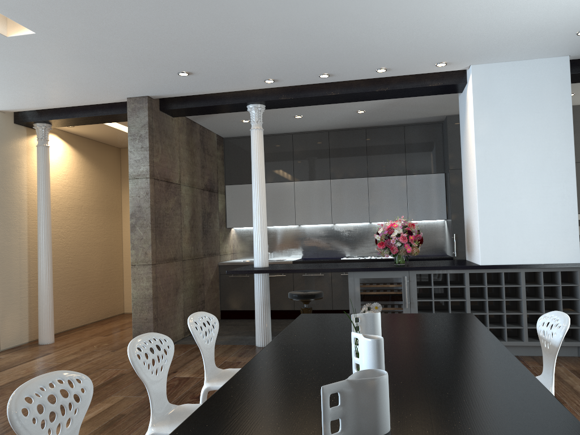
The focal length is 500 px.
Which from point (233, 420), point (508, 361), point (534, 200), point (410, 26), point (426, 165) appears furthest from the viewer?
point (426, 165)

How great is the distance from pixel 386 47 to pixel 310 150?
145 inches

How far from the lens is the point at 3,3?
11.5 ft

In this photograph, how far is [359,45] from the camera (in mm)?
4516

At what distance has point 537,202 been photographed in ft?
16.5

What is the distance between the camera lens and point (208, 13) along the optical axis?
3784mm

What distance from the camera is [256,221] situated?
6.01 m

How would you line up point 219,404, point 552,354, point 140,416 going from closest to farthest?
point 219,404
point 552,354
point 140,416

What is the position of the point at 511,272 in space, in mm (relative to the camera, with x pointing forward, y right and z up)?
(5371, 2365, -590)

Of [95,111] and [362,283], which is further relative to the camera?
[95,111]

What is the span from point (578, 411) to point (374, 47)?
3349 mm

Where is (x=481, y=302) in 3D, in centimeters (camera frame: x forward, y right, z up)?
(542, 207, -92)

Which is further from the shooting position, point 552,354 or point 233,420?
point 552,354

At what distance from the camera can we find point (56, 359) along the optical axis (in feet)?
18.6

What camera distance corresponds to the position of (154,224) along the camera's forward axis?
5905 millimetres

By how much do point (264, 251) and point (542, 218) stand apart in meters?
3.01

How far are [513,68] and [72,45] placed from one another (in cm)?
421

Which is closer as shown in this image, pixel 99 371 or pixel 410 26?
pixel 410 26

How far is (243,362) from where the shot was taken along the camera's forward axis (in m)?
5.23

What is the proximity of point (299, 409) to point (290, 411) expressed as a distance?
0.03 meters

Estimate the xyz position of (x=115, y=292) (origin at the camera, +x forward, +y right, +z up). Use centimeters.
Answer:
(879, -306, -131)

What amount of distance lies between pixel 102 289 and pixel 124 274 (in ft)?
2.25

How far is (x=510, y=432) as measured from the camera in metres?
1.42
